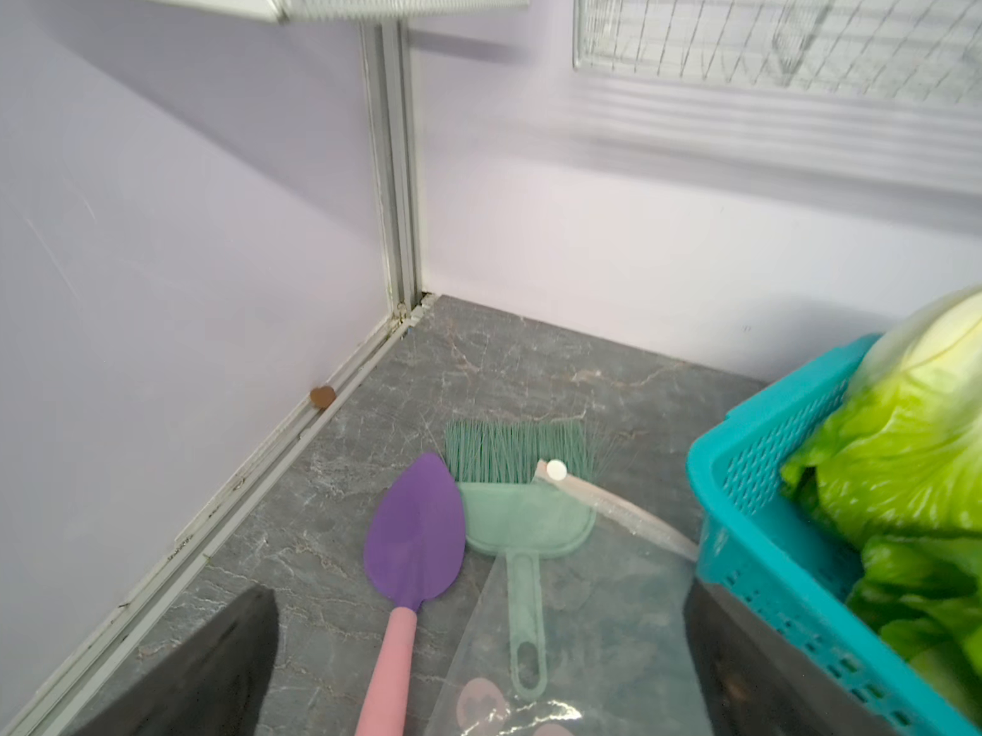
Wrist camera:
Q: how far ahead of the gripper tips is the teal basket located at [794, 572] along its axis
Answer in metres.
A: 0.073 m.
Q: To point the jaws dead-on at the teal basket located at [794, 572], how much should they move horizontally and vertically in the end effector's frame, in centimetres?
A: 14.8 cm to the right / 7.8 cm down.
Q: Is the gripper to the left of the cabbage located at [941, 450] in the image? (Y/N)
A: Y.
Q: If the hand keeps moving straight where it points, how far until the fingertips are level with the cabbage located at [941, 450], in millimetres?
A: 143 mm.
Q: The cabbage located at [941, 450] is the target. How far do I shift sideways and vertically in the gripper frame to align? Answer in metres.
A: 0.280 m to the right / 0.066 m down.
